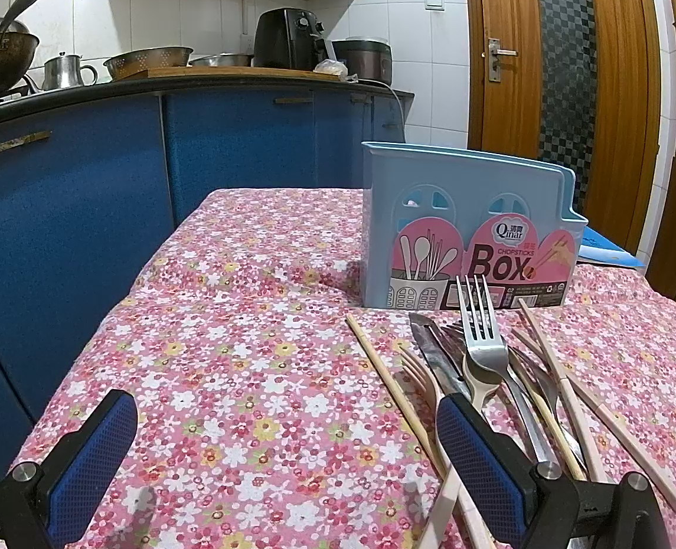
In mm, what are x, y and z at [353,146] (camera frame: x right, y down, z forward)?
(56, -409, 1112)

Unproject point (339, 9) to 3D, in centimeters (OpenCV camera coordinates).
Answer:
(5.5, -125.7, 139.0)

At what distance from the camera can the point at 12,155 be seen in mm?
300

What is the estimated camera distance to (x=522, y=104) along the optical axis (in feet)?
3.82

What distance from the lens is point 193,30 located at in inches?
38.38

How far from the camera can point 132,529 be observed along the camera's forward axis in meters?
0.10

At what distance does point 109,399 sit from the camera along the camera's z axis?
0.283 feet

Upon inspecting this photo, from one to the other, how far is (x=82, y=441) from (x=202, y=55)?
1.34 meters

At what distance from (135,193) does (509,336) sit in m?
0.54

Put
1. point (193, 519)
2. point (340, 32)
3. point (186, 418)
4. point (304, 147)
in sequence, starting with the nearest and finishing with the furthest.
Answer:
point (193, 519) < point (186, 418) < point (304, 147) < point (340, 32)

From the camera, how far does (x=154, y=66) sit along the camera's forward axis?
2.030 ft

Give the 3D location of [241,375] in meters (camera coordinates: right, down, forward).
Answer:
(-0.051, 0.054, 0.183)

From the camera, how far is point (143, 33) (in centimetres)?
81.7

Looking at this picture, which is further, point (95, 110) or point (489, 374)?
point (95, 110)

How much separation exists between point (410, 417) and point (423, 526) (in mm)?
58

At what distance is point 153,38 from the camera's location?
85.5 centimetres

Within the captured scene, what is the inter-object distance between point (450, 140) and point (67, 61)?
4.695ft

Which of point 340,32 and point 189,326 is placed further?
point 340,32

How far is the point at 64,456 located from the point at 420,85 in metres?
1.67

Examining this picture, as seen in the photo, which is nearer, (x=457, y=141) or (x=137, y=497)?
(x=137, y=497)

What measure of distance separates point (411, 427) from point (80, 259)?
0.50 meters

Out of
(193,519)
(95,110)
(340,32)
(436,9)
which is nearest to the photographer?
(193,519)

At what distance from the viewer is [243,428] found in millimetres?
154
